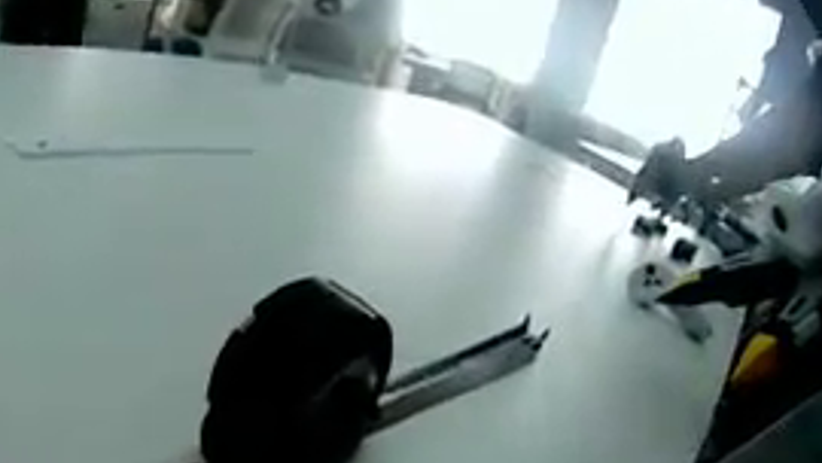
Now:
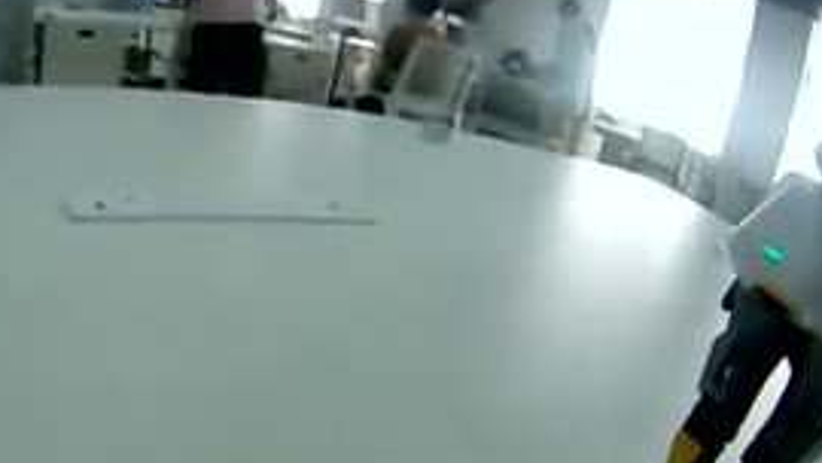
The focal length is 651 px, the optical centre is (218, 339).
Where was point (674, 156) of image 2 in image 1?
[484, 86]
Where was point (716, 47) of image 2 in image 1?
out of view
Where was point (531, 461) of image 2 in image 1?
[417, 305]
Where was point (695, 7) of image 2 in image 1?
out of view
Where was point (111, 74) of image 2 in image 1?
out of view
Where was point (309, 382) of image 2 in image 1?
[256, 261]
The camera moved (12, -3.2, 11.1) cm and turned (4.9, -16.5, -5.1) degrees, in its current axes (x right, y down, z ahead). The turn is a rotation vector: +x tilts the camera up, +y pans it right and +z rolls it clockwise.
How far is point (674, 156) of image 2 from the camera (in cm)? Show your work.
Same point in image 1: (484, 86)
Lens distortion: too large to triangulate
Depth by eye ≈ 408.5 cm
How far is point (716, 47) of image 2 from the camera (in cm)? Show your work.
Same point in image 1: out of view, so can't triangulate
Depth by eye ≈ 369.6 cm
